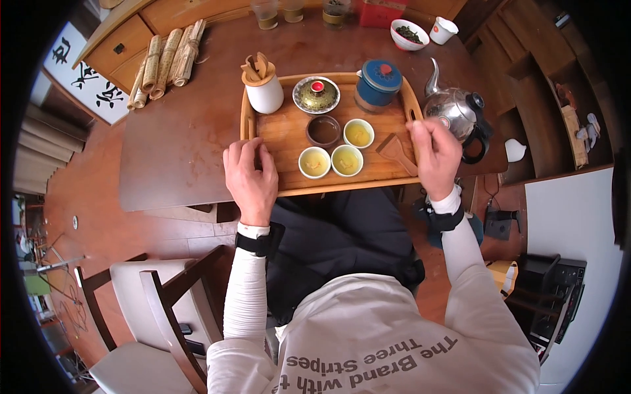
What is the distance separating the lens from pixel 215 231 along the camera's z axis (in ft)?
3.284

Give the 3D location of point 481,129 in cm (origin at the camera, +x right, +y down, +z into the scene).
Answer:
(30.4, -13.2, 27.2)

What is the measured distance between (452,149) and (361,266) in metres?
0.325

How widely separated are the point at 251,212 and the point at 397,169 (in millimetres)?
289

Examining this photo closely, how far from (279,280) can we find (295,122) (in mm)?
337

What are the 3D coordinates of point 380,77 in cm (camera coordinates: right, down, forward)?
(10.3, -20.6, 28.6)

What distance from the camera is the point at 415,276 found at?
49.3 centimetres

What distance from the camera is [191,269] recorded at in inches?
24.22

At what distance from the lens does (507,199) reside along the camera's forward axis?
1.206m

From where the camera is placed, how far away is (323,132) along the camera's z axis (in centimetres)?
37.9

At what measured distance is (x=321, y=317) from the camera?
1.031 ft

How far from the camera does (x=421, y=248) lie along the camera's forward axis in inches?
37.94

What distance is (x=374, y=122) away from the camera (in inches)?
15.56

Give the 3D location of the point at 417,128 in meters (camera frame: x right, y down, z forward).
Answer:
(0.131, -0.094, 0.237)

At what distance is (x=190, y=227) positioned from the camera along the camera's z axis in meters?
0.965
